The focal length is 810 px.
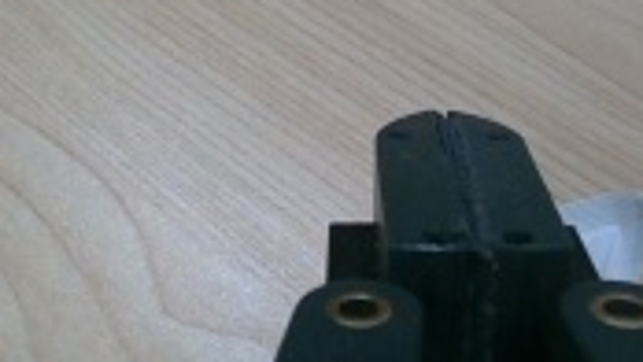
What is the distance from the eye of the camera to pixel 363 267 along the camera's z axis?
9.3cm

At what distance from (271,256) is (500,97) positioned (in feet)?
0.20

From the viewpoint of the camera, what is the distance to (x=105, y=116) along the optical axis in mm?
181

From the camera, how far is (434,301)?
81mm

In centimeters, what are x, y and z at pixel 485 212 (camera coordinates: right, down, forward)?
(1.8, 0.3, 8.7)

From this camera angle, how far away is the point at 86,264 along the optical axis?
0.532 feet

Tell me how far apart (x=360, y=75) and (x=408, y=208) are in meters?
0.10

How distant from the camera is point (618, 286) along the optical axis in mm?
74

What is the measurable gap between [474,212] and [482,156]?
0.02 m

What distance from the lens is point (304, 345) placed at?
68mm

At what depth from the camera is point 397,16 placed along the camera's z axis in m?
0.19

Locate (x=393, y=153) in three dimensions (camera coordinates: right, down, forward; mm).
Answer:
(10, -4, 105)

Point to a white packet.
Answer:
(615, 230)

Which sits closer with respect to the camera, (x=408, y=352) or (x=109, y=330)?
(x=408, y=352)

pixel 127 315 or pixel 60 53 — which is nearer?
pixel 127 315

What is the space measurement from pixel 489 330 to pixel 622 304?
1.4cm

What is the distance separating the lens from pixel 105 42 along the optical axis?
0.632ft
